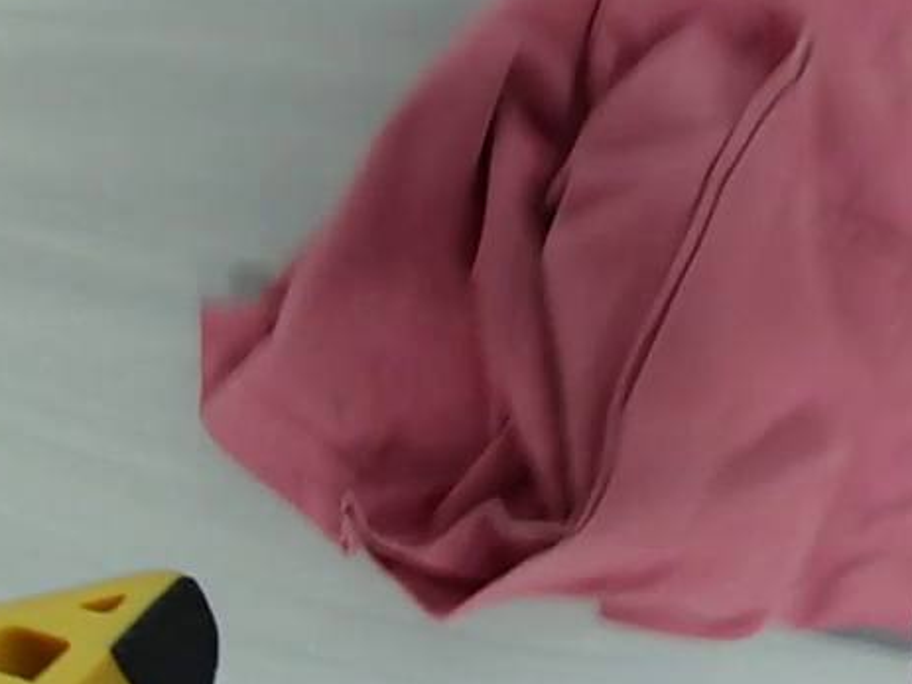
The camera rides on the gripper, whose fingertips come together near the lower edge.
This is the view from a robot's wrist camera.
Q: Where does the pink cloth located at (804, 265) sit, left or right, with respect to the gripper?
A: right
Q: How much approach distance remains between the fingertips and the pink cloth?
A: roughly 17.0cm
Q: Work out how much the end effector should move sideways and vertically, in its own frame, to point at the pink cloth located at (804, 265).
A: 8.5cm to the right, 4.0cm down
